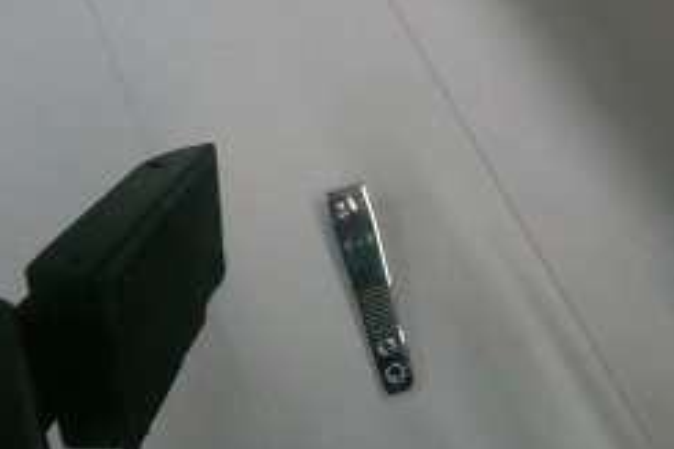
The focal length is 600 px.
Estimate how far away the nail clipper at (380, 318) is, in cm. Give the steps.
Actual size ≈ 5.7 cm
Edge pixels: (344, 189), (401, 390)
Size in the image = √((401 − 344)² + (390 − 189)²) = 209 px
Distance from the camera = focal length × actual size / size in the image = 600 × 5.7 / 209 = 16.4 cm
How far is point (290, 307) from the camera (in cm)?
17.2
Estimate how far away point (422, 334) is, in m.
0.169
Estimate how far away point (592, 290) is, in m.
0.173
